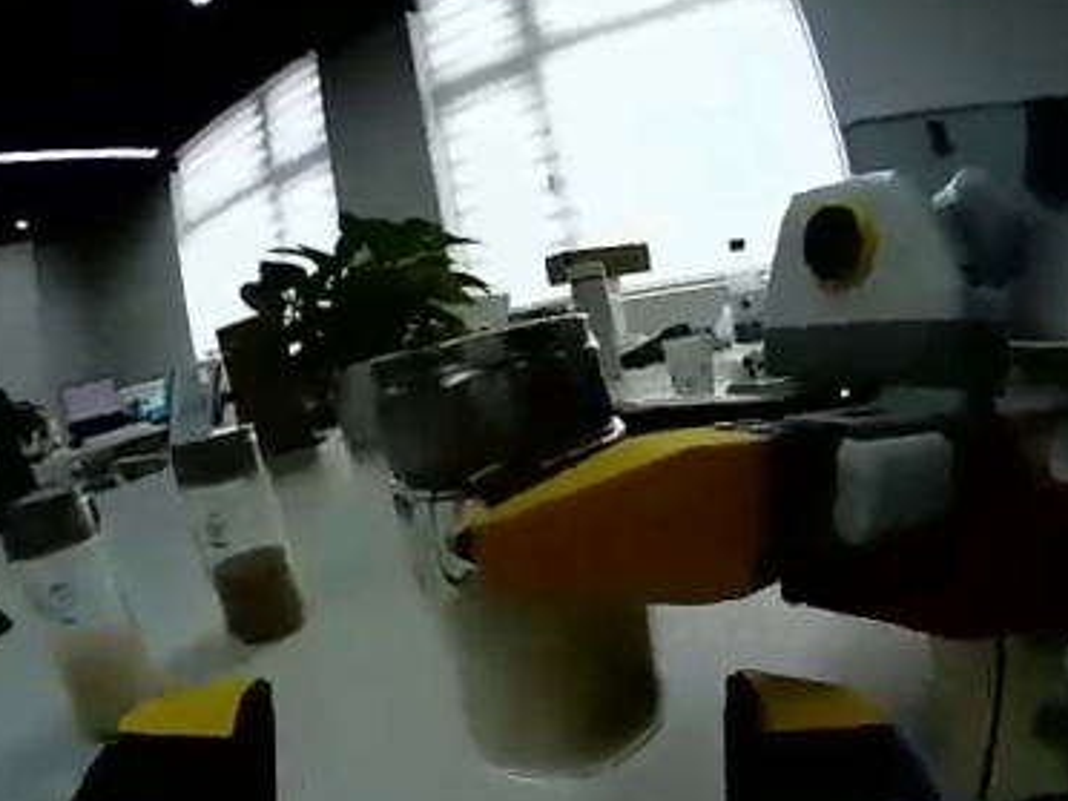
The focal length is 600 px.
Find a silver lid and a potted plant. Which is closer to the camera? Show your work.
Silver lid: pixel (495, 400), depth ~ 10.2 cm
Potted plant: pixel (360, 300), depth ~ 88.5 cm
Comparison: 10.2 < 88.5
Closer: silver lid
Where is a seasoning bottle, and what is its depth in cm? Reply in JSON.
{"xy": [219, 472], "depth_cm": 29.8}
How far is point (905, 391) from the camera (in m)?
0.128
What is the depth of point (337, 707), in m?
0.242
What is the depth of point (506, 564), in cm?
8.1
